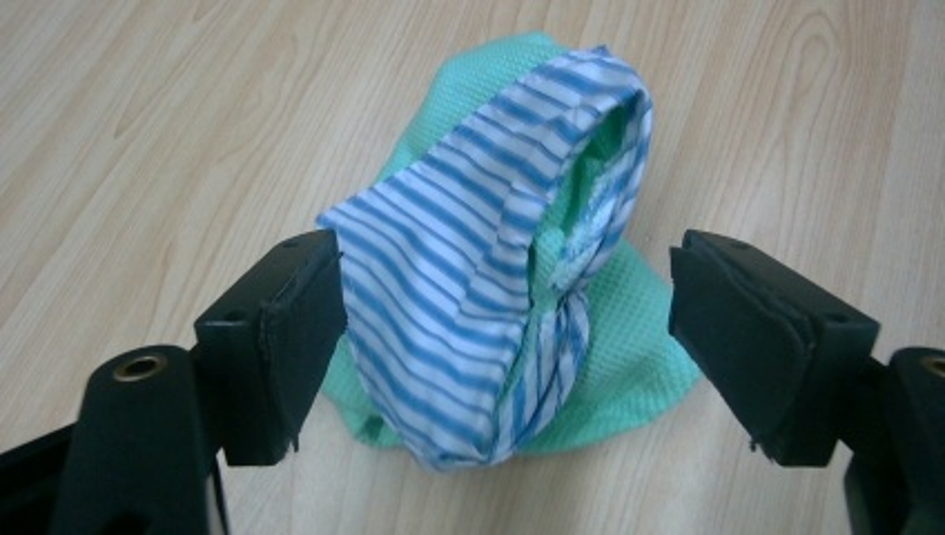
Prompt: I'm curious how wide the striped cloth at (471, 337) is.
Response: 10.3cm

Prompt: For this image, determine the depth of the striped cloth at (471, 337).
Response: 16.2cm

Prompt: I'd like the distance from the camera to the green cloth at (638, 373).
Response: 15.4cm

